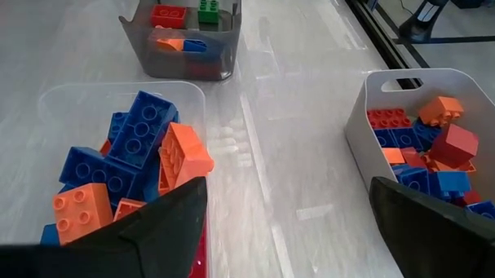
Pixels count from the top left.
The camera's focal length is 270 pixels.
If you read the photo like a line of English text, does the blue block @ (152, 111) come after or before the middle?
before

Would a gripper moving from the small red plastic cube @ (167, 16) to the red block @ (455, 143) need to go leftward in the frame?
no

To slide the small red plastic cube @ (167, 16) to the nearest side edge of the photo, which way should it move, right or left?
left

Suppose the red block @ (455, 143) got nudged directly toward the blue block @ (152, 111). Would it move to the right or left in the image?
left

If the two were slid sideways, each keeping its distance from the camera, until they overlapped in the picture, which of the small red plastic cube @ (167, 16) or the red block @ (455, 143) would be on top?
the red block

